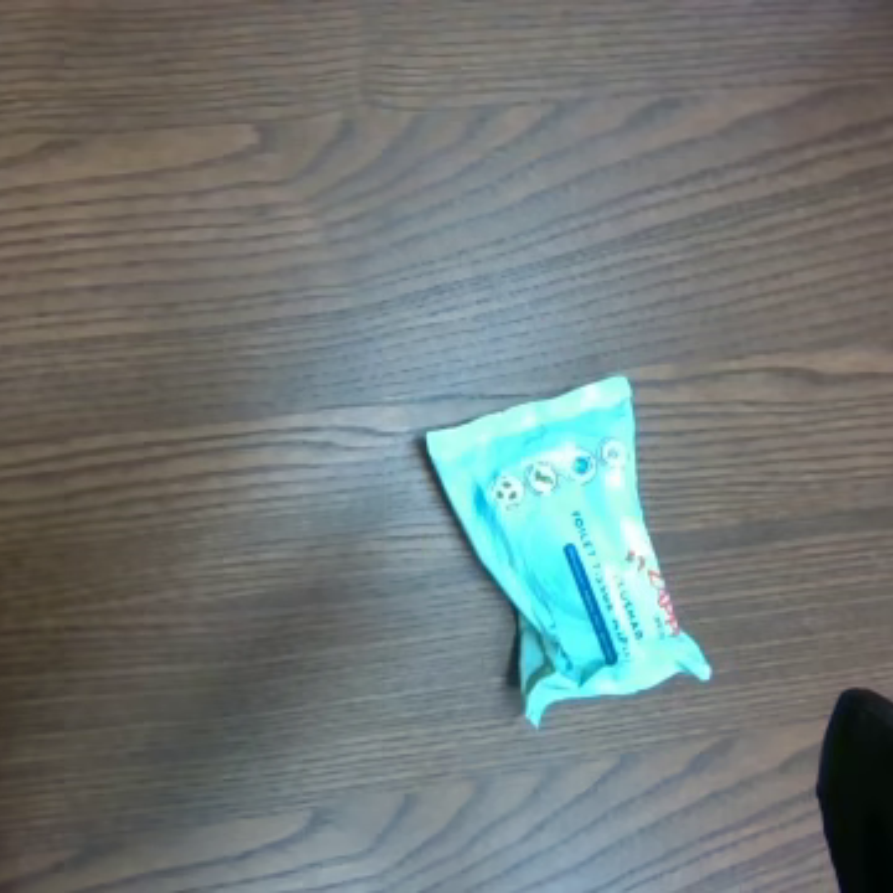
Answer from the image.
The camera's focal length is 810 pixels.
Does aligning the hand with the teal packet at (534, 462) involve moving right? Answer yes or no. Yes
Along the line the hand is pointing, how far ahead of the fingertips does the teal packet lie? 8.7 inches
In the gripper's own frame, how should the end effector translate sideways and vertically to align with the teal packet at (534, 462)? Right: 2.4 inches, down: 3.0 inches
